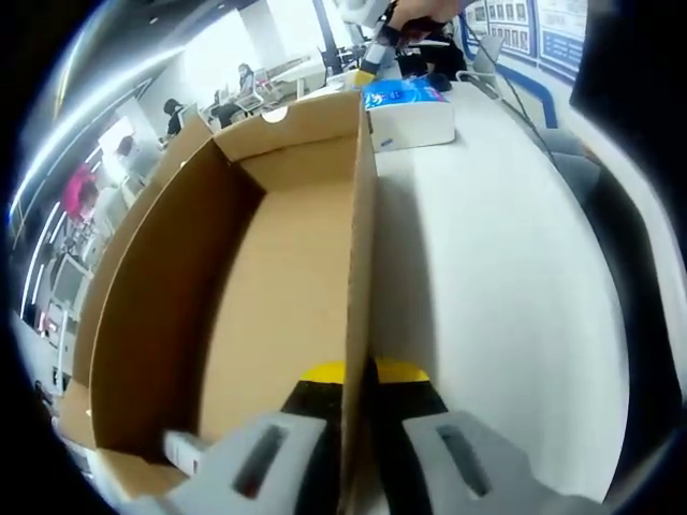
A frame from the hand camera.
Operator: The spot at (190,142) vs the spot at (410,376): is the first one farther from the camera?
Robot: Yes.
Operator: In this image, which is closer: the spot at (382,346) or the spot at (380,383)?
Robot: The spot at (380,383).
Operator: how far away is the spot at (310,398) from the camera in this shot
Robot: Roughly 7.2 cm.
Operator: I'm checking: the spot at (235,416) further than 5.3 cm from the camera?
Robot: Yes.
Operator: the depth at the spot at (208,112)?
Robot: Roughly 240.9 cm.
